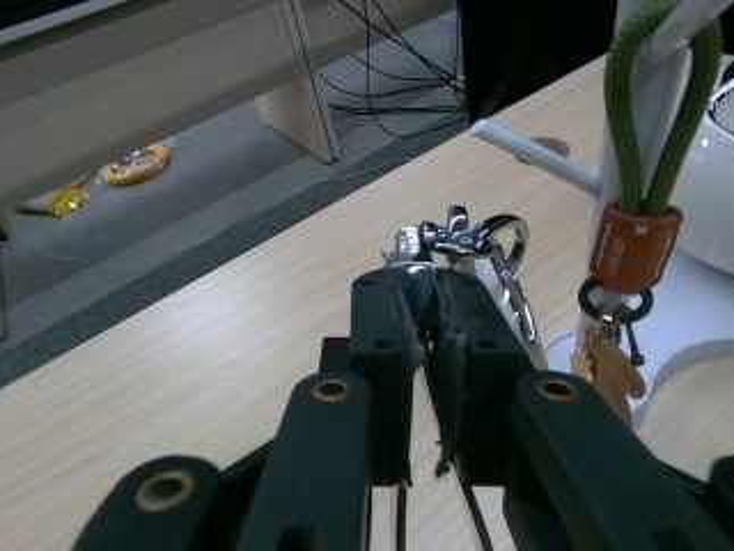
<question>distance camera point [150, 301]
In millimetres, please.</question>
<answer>1473 mm</answer>
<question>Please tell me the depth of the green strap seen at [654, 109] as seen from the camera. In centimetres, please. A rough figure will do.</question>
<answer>15 cm</answer>
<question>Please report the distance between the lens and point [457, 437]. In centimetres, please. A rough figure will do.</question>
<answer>8 cm</answer>
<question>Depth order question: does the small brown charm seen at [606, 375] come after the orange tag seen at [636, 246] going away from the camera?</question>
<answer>Yep</answer>
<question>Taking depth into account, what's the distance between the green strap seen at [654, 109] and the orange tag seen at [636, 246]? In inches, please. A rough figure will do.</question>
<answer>2 in</answer>
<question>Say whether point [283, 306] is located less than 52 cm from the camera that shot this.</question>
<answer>Yep</answer>
